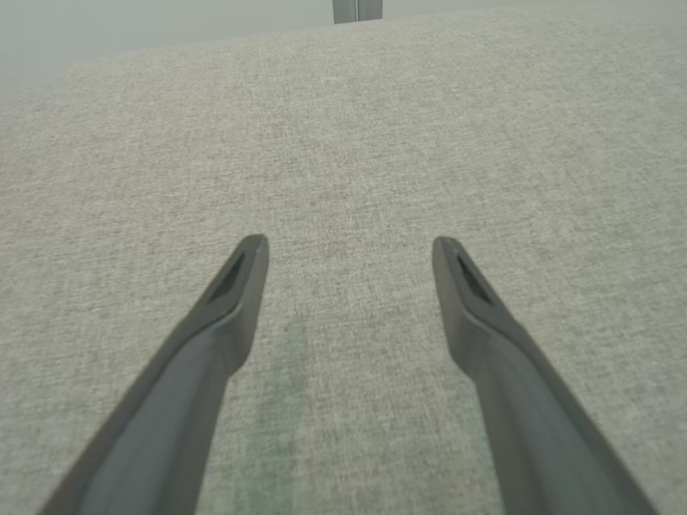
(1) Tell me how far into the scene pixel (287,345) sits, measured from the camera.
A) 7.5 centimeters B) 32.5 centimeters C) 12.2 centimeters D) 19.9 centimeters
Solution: C
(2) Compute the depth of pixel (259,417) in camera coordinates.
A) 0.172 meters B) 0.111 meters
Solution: B
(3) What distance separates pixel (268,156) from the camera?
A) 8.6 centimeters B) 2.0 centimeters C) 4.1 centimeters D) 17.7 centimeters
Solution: D
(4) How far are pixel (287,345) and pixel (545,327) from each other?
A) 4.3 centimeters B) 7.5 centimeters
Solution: B
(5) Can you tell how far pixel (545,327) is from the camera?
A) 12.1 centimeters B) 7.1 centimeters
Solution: A
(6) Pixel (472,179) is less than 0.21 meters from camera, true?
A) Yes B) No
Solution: A
